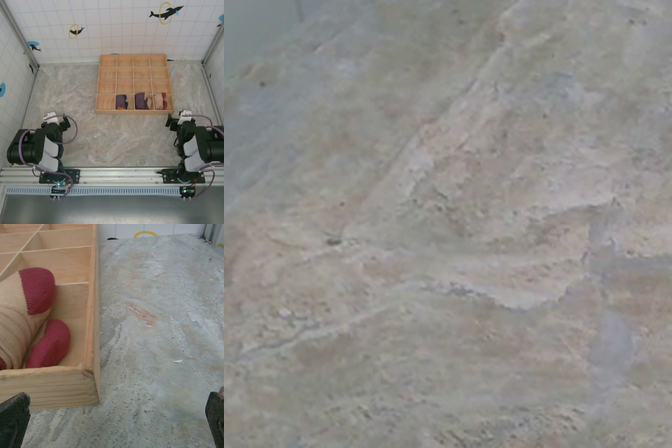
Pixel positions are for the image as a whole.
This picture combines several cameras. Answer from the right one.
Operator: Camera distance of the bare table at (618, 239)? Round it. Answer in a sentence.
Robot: The bare table at (618, 239) sits about 23 cm away.
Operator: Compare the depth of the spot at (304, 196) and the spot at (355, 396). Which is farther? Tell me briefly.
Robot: The spot at (304, 196), I'd say.
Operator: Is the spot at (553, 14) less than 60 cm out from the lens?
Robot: Yes
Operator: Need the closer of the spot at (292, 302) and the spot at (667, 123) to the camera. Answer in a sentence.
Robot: That would be the spot at (292, 302).
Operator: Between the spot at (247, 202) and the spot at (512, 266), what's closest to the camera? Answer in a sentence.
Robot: The spot at (512, 266) is nearer the lens.
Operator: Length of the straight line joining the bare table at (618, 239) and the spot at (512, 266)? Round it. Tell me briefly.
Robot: ~3 cm
